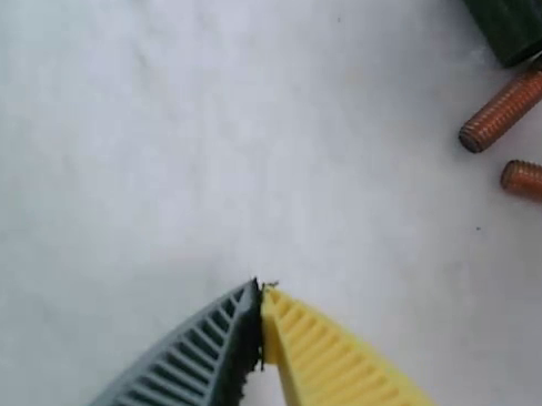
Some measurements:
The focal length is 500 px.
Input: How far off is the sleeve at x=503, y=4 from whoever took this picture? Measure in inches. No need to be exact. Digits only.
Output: 6
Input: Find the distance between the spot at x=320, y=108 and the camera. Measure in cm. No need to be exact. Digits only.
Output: 17
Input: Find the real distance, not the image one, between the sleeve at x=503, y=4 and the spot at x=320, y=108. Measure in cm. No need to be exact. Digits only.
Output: 6
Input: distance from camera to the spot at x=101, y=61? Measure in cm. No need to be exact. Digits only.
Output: 18
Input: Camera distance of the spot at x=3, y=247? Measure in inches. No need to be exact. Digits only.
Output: 7
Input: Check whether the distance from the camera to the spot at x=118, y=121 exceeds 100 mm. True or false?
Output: true
